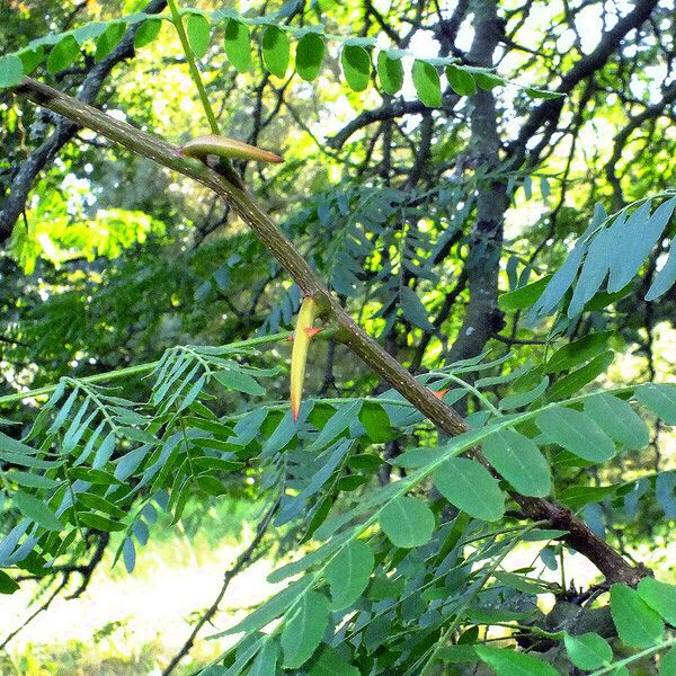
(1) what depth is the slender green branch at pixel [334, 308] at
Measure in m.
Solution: 0.440 metres.
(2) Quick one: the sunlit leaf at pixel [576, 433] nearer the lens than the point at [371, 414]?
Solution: Yes.
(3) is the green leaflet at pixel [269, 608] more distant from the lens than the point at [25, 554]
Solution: No.
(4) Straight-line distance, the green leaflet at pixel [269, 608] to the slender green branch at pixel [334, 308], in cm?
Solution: 9.5 centimetres.
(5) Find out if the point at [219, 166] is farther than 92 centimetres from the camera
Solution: No.
